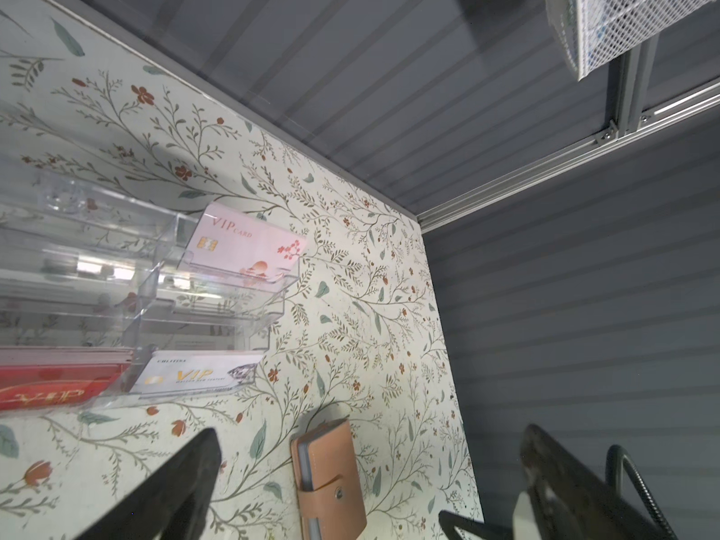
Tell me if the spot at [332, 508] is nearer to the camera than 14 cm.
no
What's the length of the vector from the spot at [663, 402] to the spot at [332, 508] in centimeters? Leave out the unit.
59.1
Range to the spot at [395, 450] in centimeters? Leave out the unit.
44.9
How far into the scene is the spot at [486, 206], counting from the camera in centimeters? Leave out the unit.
74.5
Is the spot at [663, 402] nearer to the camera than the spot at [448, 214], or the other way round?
spot at [663, 402]
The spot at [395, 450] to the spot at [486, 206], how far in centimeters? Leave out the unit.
56.1
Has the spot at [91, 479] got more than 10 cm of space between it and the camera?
yes
